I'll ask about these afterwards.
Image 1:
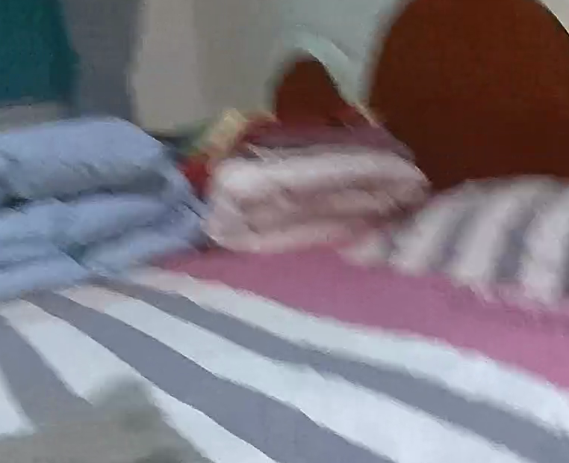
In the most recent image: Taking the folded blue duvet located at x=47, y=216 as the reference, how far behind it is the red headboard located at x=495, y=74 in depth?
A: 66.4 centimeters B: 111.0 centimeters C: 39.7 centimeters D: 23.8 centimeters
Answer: D
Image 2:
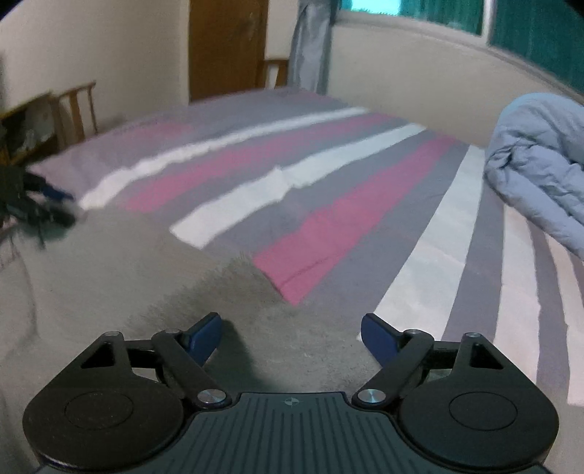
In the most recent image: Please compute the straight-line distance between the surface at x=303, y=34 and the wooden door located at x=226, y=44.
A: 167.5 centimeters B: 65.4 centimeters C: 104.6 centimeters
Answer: B
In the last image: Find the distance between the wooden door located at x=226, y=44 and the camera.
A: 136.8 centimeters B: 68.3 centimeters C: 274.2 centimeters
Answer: A
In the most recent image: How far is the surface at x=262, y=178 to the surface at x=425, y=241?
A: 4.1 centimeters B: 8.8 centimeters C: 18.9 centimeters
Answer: C
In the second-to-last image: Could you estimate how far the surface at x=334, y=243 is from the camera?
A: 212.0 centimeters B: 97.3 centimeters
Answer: B
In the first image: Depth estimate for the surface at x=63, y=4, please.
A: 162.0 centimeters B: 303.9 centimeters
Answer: A
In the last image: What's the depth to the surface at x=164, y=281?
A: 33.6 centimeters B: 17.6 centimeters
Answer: B
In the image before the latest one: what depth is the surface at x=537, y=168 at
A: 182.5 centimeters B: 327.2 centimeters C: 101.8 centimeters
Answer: C
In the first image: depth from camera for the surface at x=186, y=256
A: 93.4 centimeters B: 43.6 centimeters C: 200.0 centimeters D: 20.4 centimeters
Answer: A
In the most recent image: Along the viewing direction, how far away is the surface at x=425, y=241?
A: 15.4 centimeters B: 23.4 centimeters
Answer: B
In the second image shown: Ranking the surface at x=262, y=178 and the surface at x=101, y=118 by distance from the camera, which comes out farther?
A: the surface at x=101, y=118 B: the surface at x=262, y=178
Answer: A
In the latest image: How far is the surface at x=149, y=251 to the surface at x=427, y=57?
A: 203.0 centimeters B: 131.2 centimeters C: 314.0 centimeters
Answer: B
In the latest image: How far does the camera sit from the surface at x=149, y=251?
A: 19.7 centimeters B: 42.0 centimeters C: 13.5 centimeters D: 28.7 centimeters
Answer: A
